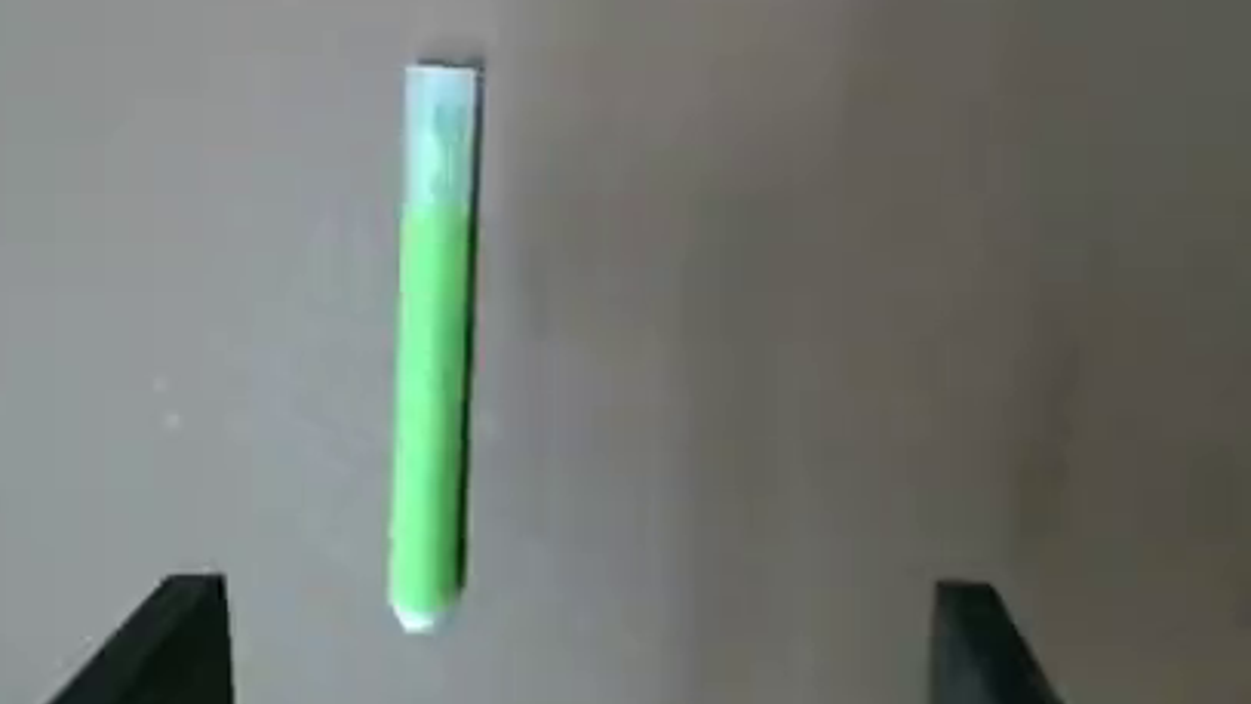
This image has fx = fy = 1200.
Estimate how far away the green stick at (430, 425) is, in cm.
28.2
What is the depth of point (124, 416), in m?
0.278
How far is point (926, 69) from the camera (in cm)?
25.9
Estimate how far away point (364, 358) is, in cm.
27.4
